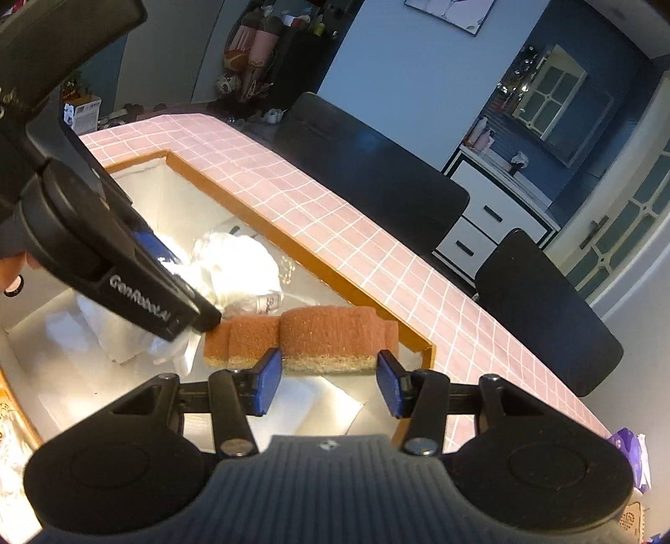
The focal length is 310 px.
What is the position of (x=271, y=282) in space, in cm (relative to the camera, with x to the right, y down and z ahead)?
(-3.7, 0.0, 19.7)

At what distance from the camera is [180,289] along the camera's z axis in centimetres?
11.8

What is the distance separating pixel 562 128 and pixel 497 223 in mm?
978

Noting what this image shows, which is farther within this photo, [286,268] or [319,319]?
[286,268]

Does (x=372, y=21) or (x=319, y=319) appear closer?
(x=319, y=319)

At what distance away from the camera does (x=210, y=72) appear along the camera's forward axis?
207.1cm

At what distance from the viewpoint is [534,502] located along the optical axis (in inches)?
1.38

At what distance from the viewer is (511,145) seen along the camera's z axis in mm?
1752

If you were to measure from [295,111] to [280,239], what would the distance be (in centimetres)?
47.5

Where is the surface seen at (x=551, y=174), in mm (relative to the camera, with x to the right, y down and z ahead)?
(1540, -753, 1698)

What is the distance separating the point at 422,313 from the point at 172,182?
35.1 cm

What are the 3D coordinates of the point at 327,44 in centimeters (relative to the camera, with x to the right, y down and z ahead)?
(-3.3, -242.4, 252.2)

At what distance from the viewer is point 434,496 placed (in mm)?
42

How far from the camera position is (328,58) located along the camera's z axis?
2695 millimetres

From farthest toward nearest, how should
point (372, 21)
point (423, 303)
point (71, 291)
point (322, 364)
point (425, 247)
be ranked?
point (372, 21) > point (425, 247) > point (423, 303) > point (71, 291) > point (322, 364)

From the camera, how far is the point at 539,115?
162.8 cm

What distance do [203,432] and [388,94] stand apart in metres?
1.803

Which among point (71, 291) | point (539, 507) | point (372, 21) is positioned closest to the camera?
point (539, 507)

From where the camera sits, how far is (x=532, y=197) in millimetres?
1705

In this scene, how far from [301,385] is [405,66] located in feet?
5.730

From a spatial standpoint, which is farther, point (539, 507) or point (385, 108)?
point (385, 108)

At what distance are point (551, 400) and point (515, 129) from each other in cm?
198.0

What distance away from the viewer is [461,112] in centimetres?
138.8
